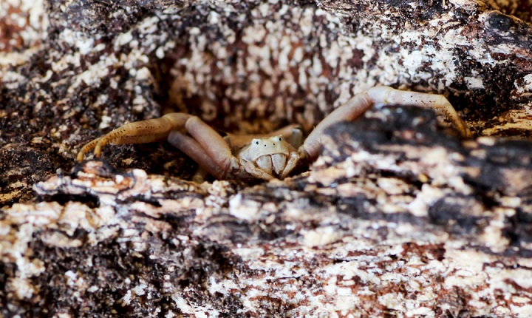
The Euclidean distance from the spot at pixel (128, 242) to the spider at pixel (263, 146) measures 0.9 cm.
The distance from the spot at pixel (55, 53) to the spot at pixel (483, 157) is 2.7 cm.
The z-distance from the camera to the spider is 4.5 cm.
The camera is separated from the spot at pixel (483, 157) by 3.7 cm.
